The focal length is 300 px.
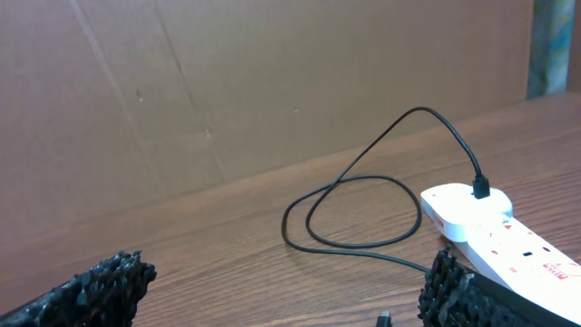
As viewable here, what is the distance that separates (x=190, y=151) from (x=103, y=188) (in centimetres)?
22.0

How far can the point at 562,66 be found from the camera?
1.969ft

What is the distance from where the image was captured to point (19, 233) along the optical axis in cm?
68.9

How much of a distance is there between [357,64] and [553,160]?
34.8 centimetres

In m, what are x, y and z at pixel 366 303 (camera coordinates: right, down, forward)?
(0.078, 0.141, 0.293)

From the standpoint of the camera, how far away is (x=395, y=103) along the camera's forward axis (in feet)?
2.012

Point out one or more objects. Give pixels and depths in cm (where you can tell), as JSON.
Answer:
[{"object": "brown cardboard wall", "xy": [272, 82], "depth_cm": 58.5}, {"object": "socket", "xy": [490, 241], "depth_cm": 28.2}, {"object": "charger cable", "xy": [359, 246]}]

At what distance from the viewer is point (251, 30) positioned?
547 millimetres

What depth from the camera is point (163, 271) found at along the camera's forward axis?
0.431 meters

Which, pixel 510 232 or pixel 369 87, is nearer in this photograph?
pixel 510 232

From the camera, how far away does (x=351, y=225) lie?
40.6cm

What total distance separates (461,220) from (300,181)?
0.315 meters

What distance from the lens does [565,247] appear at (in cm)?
29.0

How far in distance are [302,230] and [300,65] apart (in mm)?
323

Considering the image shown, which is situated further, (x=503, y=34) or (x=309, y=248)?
(x=503, y=34)

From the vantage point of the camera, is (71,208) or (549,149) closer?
(549,149)

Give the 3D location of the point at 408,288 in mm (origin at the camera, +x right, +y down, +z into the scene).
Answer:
(122, 127, 294)

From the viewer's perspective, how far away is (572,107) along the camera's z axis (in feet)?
1.766
